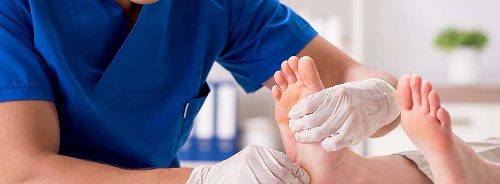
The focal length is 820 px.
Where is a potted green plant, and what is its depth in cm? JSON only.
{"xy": [462, 53], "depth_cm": 295.6}
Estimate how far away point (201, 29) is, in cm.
176.2
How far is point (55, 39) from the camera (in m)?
1.60
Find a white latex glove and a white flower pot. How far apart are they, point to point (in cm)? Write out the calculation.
White latex glove: pixel (344, 113), depth ≈ 148.4 cm
White flower pot: pixel (463, 66), depth ≈ 296.7 cm
Offset across the image ≈ 61.1 cm
Depth offset = 296.7 - 148.4 = 148.3 cm
Total distance = √(offset across the image² + depth offset²) = √(61.1² + 148.3²) = 160.4 cm
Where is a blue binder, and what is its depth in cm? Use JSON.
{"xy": [214, 126], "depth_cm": 290.9}
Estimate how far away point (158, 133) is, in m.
1.74
